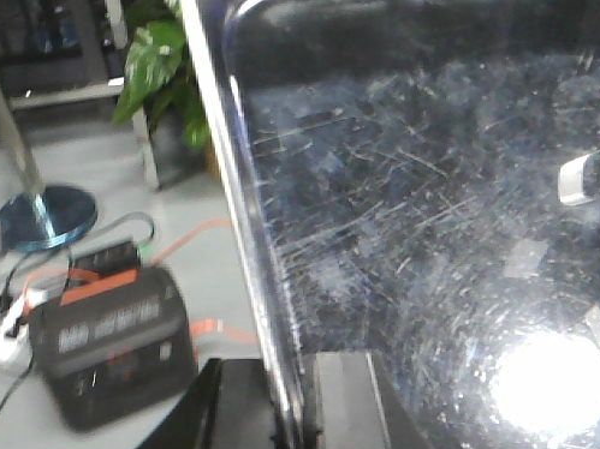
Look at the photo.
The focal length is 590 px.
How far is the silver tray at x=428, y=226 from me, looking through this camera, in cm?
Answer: Roughly 18.0 cm.
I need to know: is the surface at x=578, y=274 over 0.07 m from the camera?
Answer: Yes.
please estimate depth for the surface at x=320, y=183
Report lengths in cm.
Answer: It's roughly 17.9 cm from the lens.
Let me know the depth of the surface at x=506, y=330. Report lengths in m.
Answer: About 0.171 m from the camera.
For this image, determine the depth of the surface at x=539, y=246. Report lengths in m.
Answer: Roughly 0.185 m.
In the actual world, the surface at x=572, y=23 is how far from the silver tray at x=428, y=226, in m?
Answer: My estimate is 0.098 m.
